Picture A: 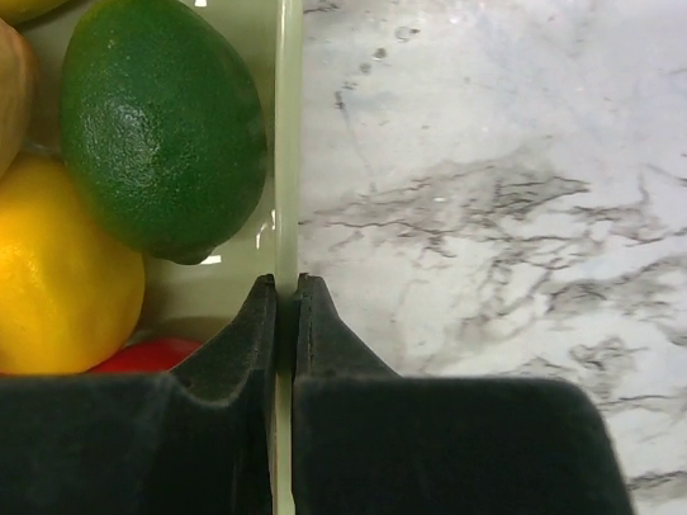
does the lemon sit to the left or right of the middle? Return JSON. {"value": "left"}
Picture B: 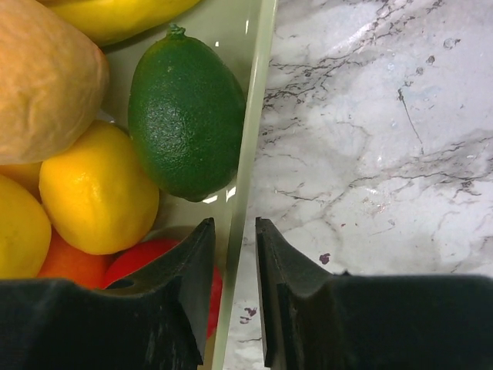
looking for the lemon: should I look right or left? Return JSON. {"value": "left"}
